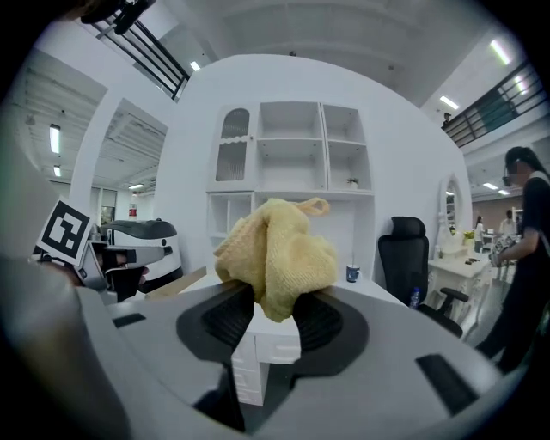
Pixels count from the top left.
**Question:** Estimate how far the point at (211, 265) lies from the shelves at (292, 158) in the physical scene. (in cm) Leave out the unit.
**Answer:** 91.9

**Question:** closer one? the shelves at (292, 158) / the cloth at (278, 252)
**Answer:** cloth

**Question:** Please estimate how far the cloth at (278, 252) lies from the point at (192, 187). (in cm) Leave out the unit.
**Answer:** 131.6

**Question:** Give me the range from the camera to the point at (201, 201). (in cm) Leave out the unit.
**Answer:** 107.7

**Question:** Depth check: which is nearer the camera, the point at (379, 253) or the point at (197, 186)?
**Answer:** point at (379, 253)

